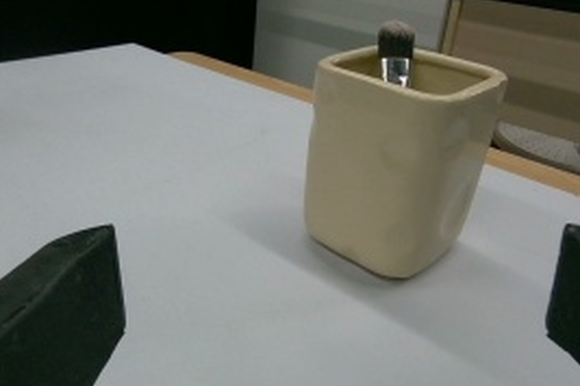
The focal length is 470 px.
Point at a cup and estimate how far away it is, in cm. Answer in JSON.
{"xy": [398, 142], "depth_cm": 21.5}
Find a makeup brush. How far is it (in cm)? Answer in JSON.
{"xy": [396, 33], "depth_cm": 27.0}
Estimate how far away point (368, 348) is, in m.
0.218
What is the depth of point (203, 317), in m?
0.228
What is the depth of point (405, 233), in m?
0.235
